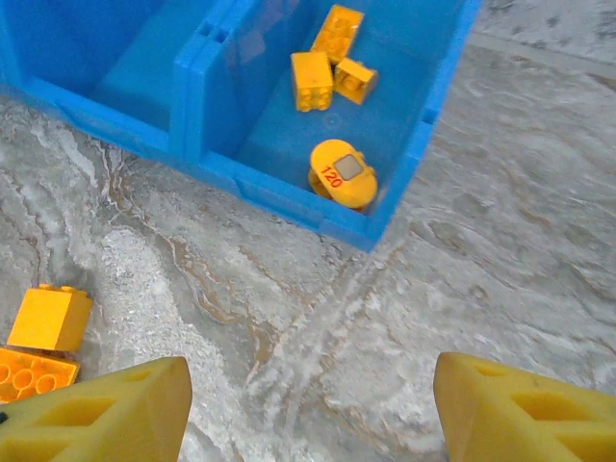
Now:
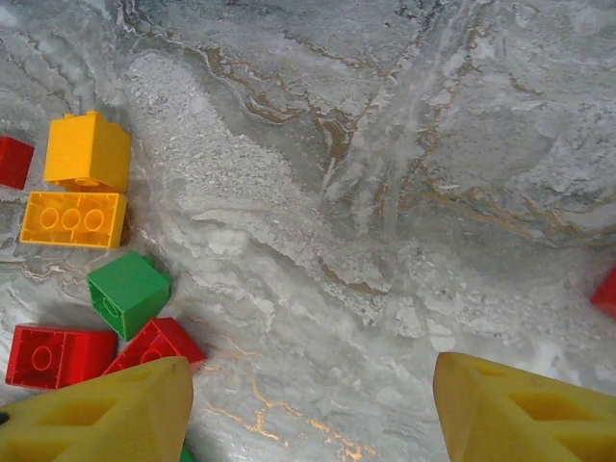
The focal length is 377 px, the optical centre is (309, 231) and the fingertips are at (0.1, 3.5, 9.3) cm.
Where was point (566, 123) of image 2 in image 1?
[414, 370]
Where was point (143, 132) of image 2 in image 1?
[105, 299]
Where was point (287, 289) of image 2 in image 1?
out of view
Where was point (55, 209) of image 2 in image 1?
[9, 366]
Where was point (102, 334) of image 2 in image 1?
out of view
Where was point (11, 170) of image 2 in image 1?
out of view
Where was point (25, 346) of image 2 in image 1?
out of view
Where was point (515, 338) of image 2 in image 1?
out of view
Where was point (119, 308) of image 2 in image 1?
out of view
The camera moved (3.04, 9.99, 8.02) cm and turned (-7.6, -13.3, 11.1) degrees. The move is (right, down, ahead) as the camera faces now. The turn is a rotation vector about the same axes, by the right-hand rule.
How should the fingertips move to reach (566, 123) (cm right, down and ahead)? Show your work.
Same point in image 1: (414, 370)
Lens distortion: small
With the camera's turn undone = (414, 370) rotated by (7.6, 13.3, -11.1) degrees = (533, 294)
Disparity in y = 294 - 123 = 171 px
Pixels from centre = 294 - 231 = 63 px
Depth = (focal length * move down - pixels from centre * move ahead) / disparity = (377 * 9.99 - 63 * 8.02) / 171 = (3766.23 - 505.26) / 171 = 3260.97 / 171 = 19.1 cm
Right of the camera: about 13.2 cm
Down from the camera: about -5.5 cm
From the fingertips = (right, down, depth) - fingertips = (13.2, -5.5, 19.1) - (0.1, 3.5, 9.3) = (13.1, -9.0, 9.8) cm
Would closing now pinch that exact spot? no
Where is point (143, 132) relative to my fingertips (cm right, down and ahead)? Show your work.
Same point in image 1: (105, 299)
Lens distortion: small
With the camera's turn undone = (105, 299) rotated by (7.6, 13.3, -11.1) degrees = (220, 271)
Disparity in y = 271 - 132 = 139 px
Pixels from centre = 271 - 231 = 40 px
Depth = (focal length * move down - pixels from centre * move ahead) / disparity = (377 * 9.99 - 40 * 8.02) / 139 = (3766.23 - 320.8) / 139 = 3445.43 / 139 = 24.8 cm
Right of the camera = (x - centre x) * depth / focal length = (143 - 309) * 24.8 / 377 = -10.9 cm
Down from the camera = (y - centre y) * depth / focal length = (132 - 231) * 24.8 / 377 = -6.5 cm
From the fingertips = (right, down, depth) - fingertips = (-10.9, -6.5, 24.8) - (0.1, 3.5, 9.3) = (-11.0, -10.0, 15.5) cm
Would closing now pinch that exact spot? no
